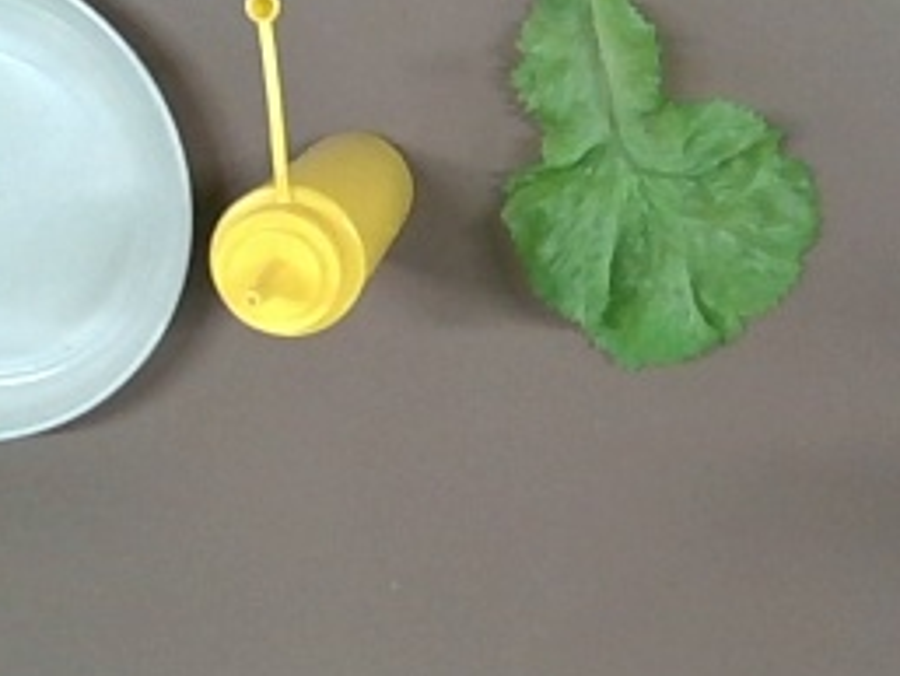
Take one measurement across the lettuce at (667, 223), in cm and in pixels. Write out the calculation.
True span ≈ 14.1 cm
Opposite edges: (519, 57), (752, 318)
Span in pixels = √((752 − 519)² + (318 − 57)²) = 350 px
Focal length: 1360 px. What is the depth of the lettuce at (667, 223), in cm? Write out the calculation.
Distance = focal length × true span / span in pixels = 1360 × 14.1 / 350 = 54.8 cm
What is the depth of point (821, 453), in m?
0.574
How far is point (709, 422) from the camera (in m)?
0.573
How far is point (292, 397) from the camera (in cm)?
57.4
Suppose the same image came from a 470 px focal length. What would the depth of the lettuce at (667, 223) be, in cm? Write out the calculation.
Distance = focal length × true span / span in pixels = 470 × 14.1 / 350 = 18.9 cm
